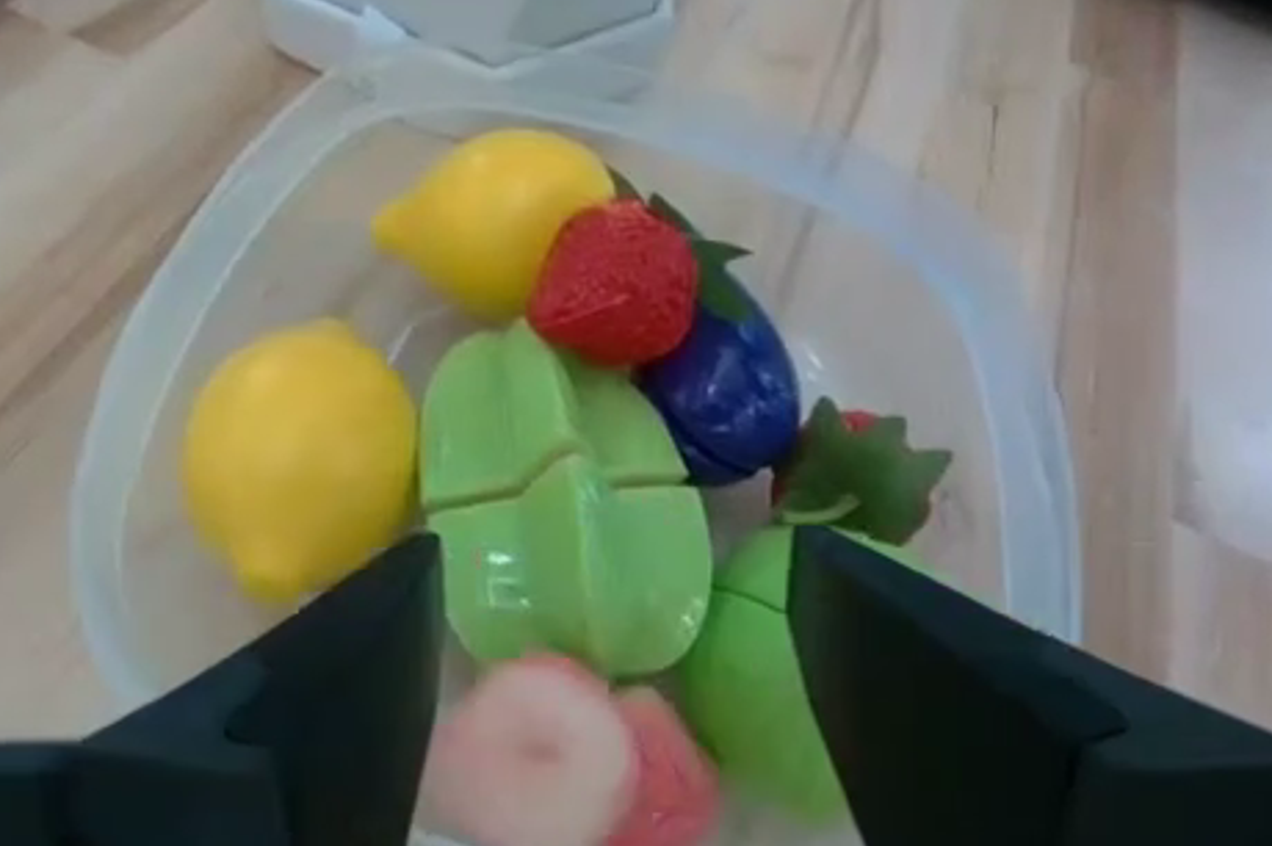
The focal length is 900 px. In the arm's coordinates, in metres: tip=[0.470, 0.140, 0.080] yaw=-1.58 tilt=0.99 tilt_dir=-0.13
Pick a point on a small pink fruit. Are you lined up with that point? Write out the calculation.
Small pink fruit: pixel (535, 767)
Going straight down, the gripper lands at: (557, 665)
Gap right in the image: about -0.004 m
Gap up in the image: about -0.016 m
Image right, in the arm's axes = (cos(yaw), sin(yaw)) = (cos(-1.58), sin(-1.58)) = (-0.009, -1.000)
Image up, in the arm's axes = (-sin(yaw), cos(yaw)) = (1.000, -0.009)
Move = gap right * image right + gap up * image up = -0.004 * (-0.009, -1.000) + (-0.016) * (1.000, -0.009) = (-0.016, 0.004) m
New position = tip + move = (0.470, 0.140) + (-0.016, 0.004) = (0.454, 0.144) m
Length of the move = sqrt((-0.016)^2 + 0.004^2) = 0.016 m
Lined up (within 0.02 m)? 0.016 < 0.02, so yes
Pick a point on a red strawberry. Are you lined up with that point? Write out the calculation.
Red strawberry: pixel (615, 294)
Going straight down, the gripper lands at: (557, 665)
Gap right in the image: about 0.008 m
Gap up in the image: about 0.063 m
Image right, in the arm's axes = (cos(yaw), sin(yaw)) = (cos(-1.58), sin(-1.58)) = (-0.009, -1.000)
Image up, in the arm's axes = (-sin(yaw), cos(yaw)) = (1.000, -0.009)
Move = gap right * image right + gap up * image up = 0.008 * (-0.009, -1.000) + 0.063 * (1.000, -0.009) = (0.063, -0.009) m
New position = tip + move = (0.470, 0.140) + (0.063, -0.009) = (0.533, 0.131) m
Length of the move = sqrt(0.063^2 + (-0.009)^2) = 0.064 m
Lined up (within 0.02 m)? 0.064 >= 0.02, so no
